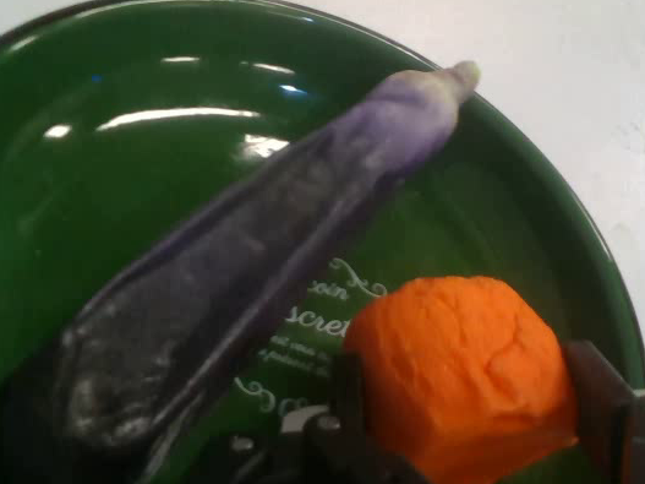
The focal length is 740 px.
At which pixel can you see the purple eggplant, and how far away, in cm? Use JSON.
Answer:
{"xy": [230, 310], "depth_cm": 19.3}

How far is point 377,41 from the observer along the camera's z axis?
27.4cm

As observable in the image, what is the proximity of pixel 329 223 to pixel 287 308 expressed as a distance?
1.14 inches

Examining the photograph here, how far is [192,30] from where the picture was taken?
257mm

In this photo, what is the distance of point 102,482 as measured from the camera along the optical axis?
165 millimetres

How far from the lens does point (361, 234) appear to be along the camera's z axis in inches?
10.39

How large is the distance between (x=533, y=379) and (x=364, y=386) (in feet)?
0.12

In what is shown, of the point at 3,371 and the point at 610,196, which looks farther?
the point at 610,196

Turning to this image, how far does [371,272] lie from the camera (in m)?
0.26

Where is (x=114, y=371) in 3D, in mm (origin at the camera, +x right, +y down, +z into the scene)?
(-48, 30, 171)

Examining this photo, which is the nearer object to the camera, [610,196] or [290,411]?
[290,411]

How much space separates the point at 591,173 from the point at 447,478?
206mm

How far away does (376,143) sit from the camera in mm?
242

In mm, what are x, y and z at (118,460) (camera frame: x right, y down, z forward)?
(-46, 49, 167)

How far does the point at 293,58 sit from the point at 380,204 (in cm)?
6.9

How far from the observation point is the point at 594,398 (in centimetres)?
15.3

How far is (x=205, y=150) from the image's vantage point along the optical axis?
0.26 m
